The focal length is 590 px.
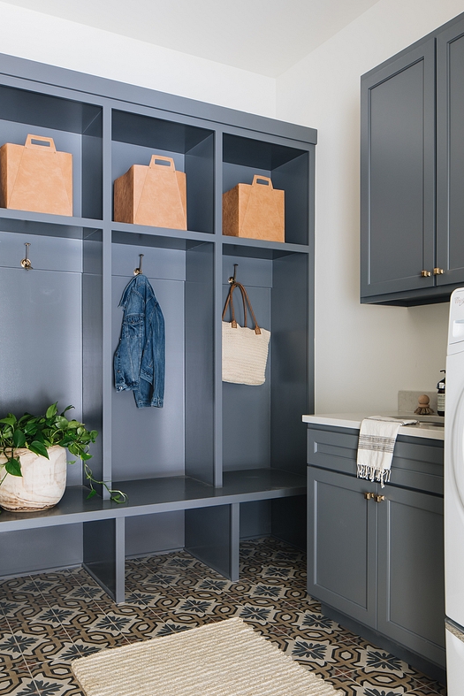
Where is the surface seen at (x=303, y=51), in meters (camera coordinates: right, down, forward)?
(0.44, -1.80, 3.69)

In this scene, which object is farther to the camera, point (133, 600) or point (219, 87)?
point (219, 87)

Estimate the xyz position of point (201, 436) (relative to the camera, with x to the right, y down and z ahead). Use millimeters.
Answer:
(-170, 499, 3322)

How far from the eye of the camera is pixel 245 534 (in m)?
3.75

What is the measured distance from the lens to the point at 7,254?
10.1ft

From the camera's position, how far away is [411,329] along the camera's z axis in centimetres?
288

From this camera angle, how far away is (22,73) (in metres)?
2.67

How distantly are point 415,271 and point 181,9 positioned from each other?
6.43ft

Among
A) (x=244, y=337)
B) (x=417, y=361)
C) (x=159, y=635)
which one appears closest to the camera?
(x=159, y=635)

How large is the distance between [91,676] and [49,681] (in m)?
0.15

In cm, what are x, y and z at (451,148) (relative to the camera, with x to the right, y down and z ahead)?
(84, -77, 233)

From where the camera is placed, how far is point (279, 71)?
394 centimetres

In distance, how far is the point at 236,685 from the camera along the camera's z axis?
2017 mm

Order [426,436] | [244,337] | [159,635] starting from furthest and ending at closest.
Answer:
[244,337]
[159,635]
[426,436]

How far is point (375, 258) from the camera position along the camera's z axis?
2681 millimetres

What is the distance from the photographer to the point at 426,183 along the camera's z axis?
242cm

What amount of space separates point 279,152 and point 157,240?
0.95 m

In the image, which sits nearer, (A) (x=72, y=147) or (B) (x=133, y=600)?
(B) (x=133, y=600)

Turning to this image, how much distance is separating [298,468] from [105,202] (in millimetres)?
1867

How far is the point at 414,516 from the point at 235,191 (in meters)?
2.03

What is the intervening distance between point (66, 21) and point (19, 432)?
2.30 m

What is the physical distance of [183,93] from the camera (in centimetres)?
369

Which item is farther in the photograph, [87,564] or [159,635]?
[87,564]
